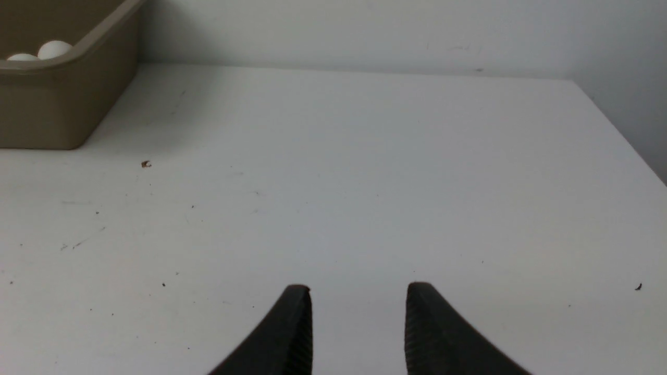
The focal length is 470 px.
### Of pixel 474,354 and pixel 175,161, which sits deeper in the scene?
pixel 175,161

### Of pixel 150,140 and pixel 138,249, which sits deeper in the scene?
pixel 150,140

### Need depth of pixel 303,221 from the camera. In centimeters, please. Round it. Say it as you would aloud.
thirty-six centimetres

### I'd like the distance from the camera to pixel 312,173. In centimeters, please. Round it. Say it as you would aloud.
forty centimetres

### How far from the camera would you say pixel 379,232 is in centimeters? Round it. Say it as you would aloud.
thirty-five centimetres

